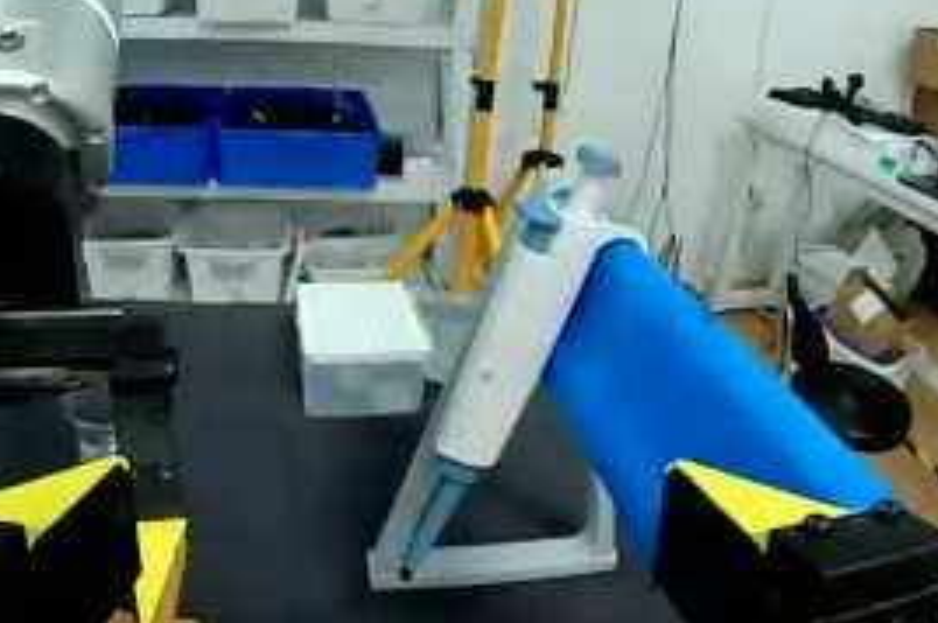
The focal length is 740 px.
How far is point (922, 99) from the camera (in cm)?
268.2
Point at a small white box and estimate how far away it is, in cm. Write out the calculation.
Pixel: (362, 330)
Edges: (302, 351), (428, 351)
Apparent size = 428 - 302 = 126 px
Physical size ≈ 10.2 cm
Distance from the camera = focal length × physical size / apparent size = 740 × 10.2 / 126 = 59.9 cm
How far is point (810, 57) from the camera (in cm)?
262.5
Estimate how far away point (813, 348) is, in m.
1.255
